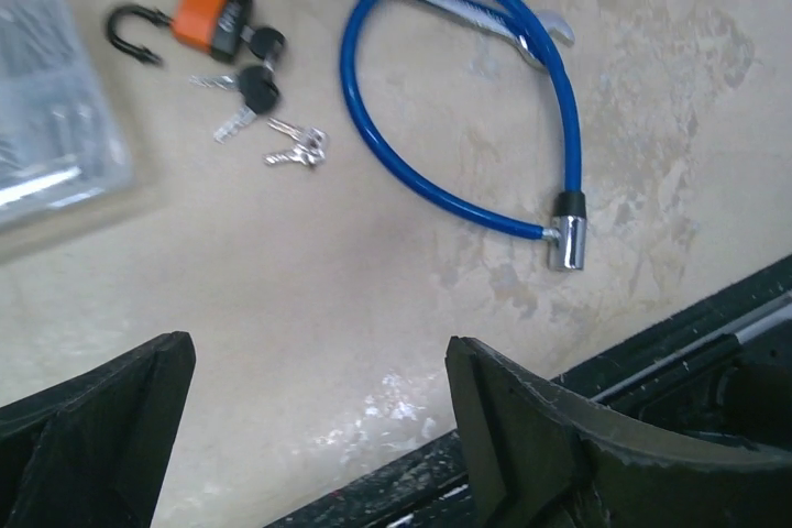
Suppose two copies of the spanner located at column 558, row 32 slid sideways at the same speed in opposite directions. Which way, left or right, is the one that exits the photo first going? right
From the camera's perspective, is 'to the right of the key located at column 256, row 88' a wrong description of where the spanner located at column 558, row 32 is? no
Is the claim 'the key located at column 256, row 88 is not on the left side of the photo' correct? no
